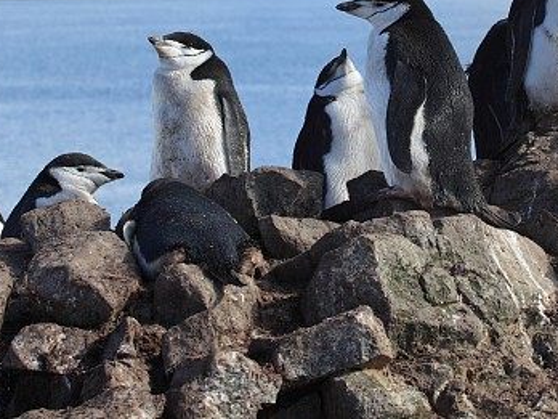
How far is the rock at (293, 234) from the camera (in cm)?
845.3
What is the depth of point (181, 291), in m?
7.957
